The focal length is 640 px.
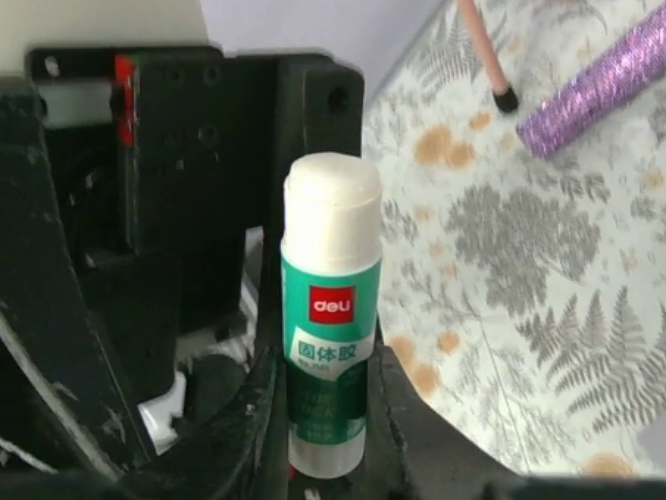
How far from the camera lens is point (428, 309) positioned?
0.578 meters

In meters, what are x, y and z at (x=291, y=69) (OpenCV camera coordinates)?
(-0.010, -0.045, 0.162)

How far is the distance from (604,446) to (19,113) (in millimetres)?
423

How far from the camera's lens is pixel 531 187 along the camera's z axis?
550mm

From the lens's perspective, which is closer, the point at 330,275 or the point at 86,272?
the point at 330,275

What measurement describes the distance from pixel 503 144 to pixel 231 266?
1.465ft

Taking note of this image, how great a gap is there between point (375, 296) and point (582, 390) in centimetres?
38.0

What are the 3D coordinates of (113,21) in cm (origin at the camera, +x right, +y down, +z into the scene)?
(-5.1, -5.3, 14.8)

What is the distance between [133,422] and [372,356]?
51 millimetres

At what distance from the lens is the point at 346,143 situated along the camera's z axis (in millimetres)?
172

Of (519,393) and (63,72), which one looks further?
(519,393)

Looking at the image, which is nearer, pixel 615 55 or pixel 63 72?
pixel 63 72

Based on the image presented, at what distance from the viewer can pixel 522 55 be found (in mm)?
614

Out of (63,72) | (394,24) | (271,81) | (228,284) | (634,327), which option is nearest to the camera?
(63,72)

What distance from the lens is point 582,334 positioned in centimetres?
46.7

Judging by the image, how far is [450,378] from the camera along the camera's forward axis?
532mm

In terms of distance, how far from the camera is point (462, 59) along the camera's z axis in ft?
2.198

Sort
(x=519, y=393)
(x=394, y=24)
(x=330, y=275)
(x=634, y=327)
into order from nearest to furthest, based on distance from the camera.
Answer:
(x=330, y=275)
(x=634, y=327)
(x=519, y=393)
(x=394, y=24)

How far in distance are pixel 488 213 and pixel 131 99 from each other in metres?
0.466

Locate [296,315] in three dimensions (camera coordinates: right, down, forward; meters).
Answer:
(-0.007, 0.013, 0.123)

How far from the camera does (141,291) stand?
16.9cm

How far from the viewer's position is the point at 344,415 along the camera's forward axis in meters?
0.134

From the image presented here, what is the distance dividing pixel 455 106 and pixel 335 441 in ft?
1.844
